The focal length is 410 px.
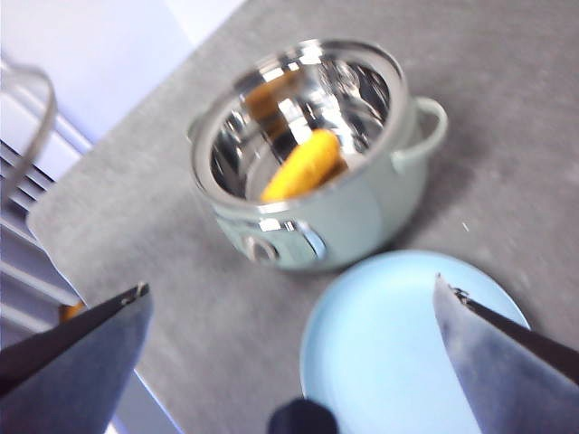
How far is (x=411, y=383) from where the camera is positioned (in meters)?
0.354

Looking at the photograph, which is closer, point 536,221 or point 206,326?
point 536,221

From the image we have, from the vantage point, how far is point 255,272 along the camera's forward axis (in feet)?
1.614

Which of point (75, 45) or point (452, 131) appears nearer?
point (452, 131)

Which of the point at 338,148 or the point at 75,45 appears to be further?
the point at 75,45

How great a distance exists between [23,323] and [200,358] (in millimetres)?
1299

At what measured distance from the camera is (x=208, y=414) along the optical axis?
1.353ft

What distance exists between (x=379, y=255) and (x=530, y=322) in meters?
0.151

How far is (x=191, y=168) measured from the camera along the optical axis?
43.6 cm

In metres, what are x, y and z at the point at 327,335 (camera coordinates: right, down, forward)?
(0.031, 0.118, 0.401)

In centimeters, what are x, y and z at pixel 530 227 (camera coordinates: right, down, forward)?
(22.7, 1.1, 39.9)

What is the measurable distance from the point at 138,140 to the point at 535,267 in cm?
67.1

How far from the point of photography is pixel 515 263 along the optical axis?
1.262 ft

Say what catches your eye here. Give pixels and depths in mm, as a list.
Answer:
- corn (303,165): 447 mm

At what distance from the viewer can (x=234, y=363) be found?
434 millimetres

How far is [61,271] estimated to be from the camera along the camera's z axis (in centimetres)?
62.8

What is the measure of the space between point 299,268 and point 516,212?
226 millimetres

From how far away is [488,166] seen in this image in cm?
45.6
